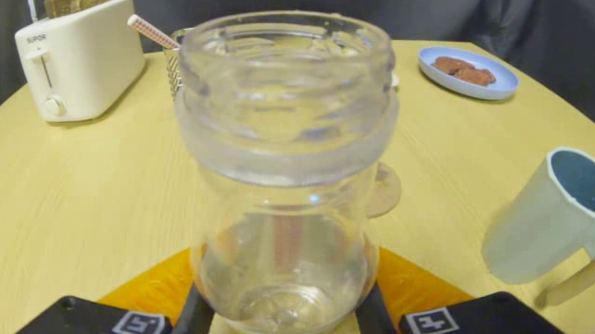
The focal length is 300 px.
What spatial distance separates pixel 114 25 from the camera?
324 mm

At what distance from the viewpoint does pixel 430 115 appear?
1.243 feet

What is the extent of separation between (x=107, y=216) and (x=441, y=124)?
39.3cm

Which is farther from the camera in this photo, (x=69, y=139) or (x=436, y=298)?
(x=69, y=139)

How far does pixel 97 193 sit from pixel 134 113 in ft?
0.53

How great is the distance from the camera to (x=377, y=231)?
0.23 metres

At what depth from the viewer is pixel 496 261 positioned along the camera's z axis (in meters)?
0.18

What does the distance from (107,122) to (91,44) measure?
0.12 metres

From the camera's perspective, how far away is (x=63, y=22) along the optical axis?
0.753 ft

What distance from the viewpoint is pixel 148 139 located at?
32.0 centimetres

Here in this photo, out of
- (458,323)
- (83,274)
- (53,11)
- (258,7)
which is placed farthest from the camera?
(258,7)

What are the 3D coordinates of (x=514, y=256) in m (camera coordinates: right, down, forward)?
(0.155, 0.082, 0.169)

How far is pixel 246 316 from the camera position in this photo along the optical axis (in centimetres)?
9.7

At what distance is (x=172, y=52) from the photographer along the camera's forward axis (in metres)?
0.29

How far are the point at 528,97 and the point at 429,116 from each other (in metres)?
0.28

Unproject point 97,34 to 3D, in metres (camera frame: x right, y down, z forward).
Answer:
(-0.255, -0.182, 0.288)

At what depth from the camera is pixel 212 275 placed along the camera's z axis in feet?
0.33

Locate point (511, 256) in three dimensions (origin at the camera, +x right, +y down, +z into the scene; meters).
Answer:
(0.154, 0.082, 0.172)

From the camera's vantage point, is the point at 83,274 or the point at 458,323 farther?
the point at 83,274

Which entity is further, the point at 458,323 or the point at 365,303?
the point at 365,303

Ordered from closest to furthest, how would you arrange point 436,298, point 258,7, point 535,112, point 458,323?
point 458,323, point 436,298, point 535,112, point 258,7

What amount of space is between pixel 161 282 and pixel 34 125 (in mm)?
428

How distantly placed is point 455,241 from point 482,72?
425mm
